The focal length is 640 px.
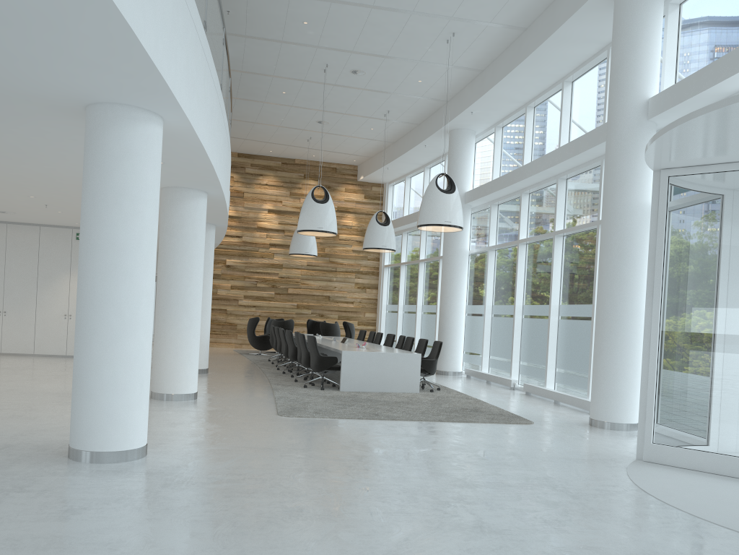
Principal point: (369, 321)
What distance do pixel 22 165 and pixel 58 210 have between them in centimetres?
447

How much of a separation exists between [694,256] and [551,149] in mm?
6953

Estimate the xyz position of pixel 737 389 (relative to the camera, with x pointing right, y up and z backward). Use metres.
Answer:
(3.65, -0.67, -6.34)

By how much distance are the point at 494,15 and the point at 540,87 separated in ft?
7.34

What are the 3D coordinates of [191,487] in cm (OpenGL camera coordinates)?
(-138, -128, -496)

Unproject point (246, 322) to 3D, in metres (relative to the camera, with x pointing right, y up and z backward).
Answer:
(-4.26, -0.03, -22.14)

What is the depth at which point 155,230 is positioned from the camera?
5826 mm

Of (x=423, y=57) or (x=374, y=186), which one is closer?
(x=423, y=57)

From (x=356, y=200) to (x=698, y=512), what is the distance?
1904 centimetres

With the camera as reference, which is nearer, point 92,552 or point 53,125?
point 92,552

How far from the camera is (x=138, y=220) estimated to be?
18.4ft

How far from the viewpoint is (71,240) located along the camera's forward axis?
15.1 meters

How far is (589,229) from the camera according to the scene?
37.1ft

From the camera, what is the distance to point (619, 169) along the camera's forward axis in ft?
29.2

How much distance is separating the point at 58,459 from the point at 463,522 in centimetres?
355

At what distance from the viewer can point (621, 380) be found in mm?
8846

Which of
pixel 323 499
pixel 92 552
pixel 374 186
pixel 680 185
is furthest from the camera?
pixel 374 186

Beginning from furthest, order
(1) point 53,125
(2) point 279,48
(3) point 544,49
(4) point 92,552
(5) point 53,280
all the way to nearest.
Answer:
(5) point 53,280
(2) point 279,48
(3) point 544,49
(1) point 53,125
(4) point 92,552

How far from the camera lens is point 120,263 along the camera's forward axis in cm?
553

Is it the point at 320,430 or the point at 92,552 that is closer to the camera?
the point at 92,552

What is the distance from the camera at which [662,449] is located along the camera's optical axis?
6735mm

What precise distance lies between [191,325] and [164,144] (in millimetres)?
3270

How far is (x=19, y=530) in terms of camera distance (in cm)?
386
